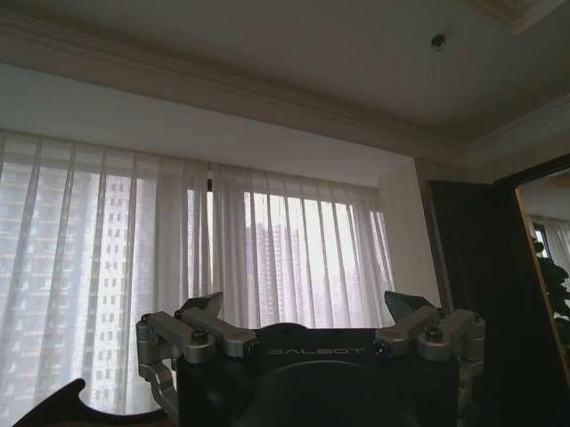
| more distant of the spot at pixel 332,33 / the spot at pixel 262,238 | The spot at pixel 262,238 |
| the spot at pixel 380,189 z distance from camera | 2.9 m |
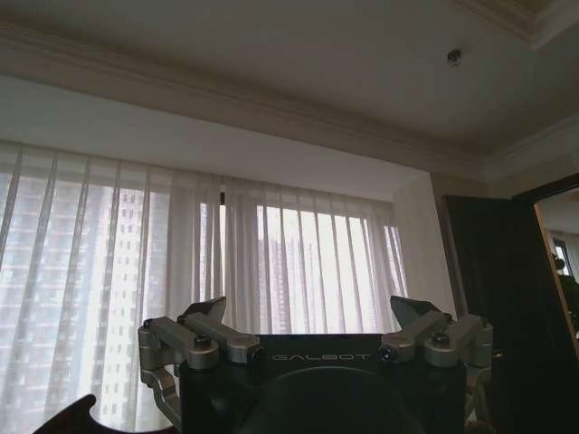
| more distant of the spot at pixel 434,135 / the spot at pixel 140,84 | The spot at pixel 434,135 |
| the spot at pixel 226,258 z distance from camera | 2.7 m |
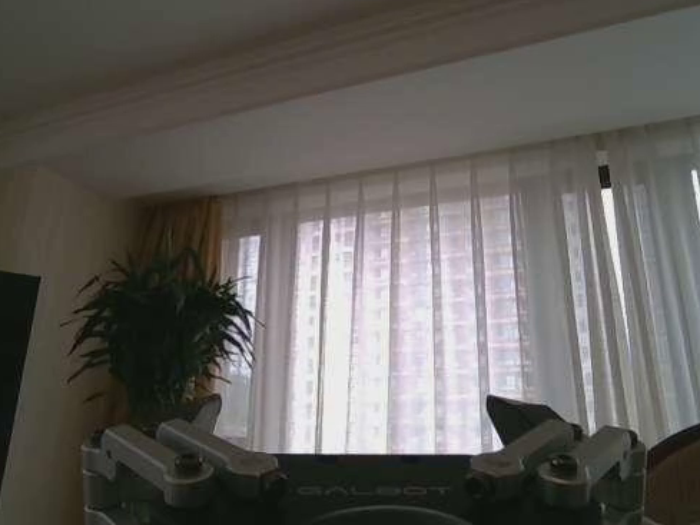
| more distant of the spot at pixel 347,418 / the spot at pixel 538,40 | The spot at pixel 347,418 |
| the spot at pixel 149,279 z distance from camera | 2.2 m |
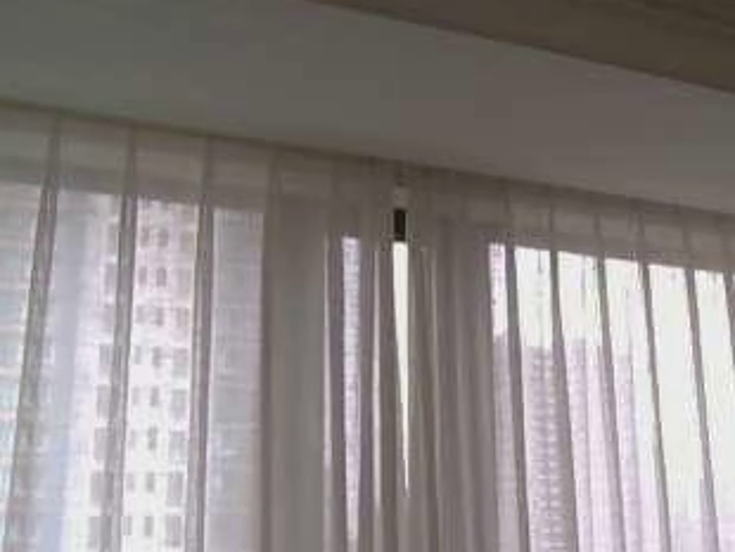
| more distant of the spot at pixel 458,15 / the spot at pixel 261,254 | The spot at pixel 261,254 |
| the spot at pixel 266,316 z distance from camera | 2.6 m |
